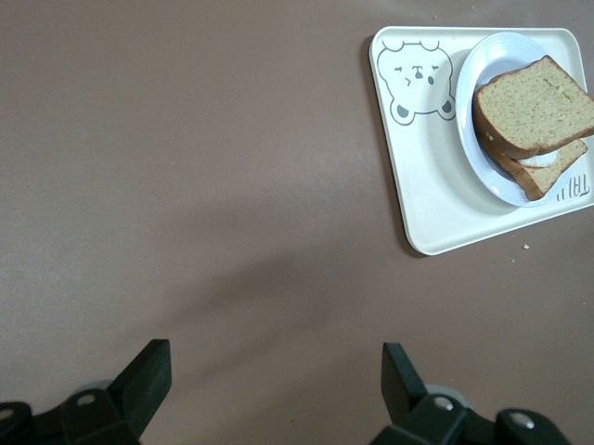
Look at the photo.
### How far does the tray at x=418, y=177 sit from the gripper fingertips?
about 0.322 m

### From the camera, how far is the plate at x=469, y=94?
about 0.422 m

### Where does the plate at x=469, y=94 sit laterally compared with the fingertips?
0.210 m to the right

### Which vertical adjustment, up or down in the camera picture, aims the jaws straight at the plate at x=469, y=94?
up

